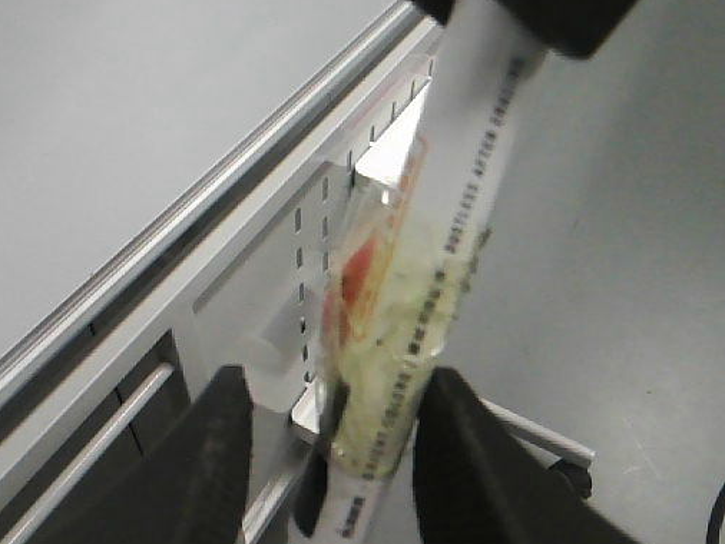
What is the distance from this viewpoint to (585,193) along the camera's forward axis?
1642mm

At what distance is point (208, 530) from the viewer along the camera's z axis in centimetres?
9.4

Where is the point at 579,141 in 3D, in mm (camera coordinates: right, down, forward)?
(540, -328, 1767)

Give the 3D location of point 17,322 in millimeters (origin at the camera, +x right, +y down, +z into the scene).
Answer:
(-144, 21, 295)

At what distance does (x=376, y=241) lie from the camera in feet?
0.346

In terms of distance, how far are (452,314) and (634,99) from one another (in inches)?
77.42

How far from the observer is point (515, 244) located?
5.033 ft

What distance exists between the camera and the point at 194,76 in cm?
33.1

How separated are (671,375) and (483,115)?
1378 millimetres

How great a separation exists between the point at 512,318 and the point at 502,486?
135.7cm

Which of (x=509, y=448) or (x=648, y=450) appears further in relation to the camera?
(x=648, y=450)

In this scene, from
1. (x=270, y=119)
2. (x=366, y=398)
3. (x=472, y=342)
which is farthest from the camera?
(x=472, y=342)

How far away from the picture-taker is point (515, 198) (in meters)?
1.629

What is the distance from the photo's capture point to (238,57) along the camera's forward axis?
0.359m

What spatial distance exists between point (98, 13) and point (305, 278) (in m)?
0.341

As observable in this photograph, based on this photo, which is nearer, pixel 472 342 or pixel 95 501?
pixel 95 501

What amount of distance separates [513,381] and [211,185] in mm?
1035

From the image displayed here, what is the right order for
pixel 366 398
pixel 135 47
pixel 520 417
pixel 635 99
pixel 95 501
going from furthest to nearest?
pixel 635 99
pixel 520 417
pixel 135 47
pixel 366 398
pixel 95 501

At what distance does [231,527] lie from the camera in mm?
108

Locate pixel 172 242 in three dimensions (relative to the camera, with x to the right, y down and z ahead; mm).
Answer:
(-104, -16, 382)

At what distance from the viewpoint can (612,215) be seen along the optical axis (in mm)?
1601

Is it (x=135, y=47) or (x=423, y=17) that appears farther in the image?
(x=423, y=17)

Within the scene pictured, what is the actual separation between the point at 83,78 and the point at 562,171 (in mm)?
1544
